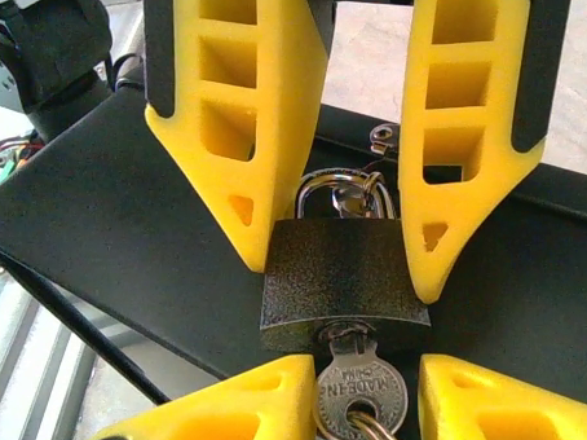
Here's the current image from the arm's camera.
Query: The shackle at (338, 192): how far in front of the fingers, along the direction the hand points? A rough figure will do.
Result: about 5 centimeters
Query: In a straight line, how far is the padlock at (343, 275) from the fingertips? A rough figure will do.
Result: about 2 centimeters
